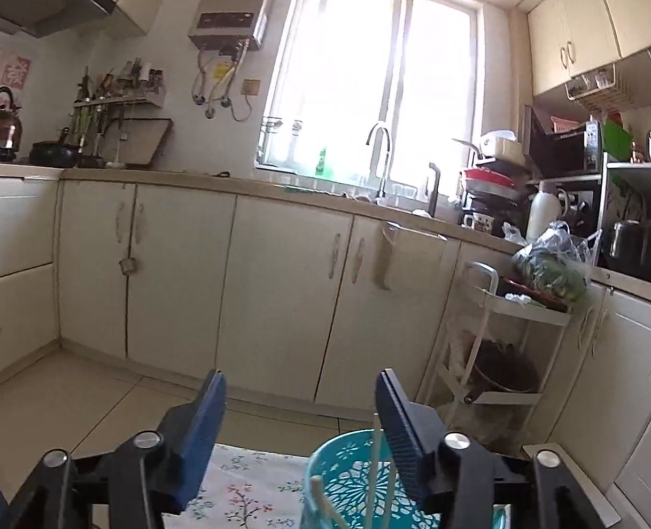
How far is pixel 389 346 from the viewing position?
108.1 centimetres

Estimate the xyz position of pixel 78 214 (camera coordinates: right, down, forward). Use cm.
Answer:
(-91.6, -21.3, 97.1)

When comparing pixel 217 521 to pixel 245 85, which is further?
pixel 245 85

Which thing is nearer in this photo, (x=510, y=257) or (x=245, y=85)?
(x=510, y=257)

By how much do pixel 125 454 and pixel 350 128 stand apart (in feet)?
5.512

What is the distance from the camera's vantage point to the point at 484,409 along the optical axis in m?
0.913

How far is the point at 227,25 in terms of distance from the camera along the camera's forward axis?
48.35 inches

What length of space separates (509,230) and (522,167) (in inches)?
15.10

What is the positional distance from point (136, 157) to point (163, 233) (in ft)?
2.080

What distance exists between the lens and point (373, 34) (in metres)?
1.508

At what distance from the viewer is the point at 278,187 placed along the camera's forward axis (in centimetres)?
100.1

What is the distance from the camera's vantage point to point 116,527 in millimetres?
37

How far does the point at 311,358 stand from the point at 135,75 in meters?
1.623

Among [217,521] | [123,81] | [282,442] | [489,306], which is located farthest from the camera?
[123,81]

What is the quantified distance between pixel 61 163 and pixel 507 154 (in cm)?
192.6

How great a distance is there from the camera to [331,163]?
61.69 inches

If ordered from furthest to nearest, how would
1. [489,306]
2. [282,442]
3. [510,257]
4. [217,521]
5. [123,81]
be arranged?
[123,81]
[510,257]
[282,442]
[489,306]
[217,521]

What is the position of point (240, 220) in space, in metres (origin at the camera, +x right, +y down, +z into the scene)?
(-0.266, -0.142, 1.009)

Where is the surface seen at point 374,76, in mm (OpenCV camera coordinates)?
(279, -1002, 1538)

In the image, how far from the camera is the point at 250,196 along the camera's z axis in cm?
100.1

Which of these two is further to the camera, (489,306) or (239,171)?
(239,171)

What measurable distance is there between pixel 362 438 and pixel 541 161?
5.087 feet

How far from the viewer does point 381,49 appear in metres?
1.520
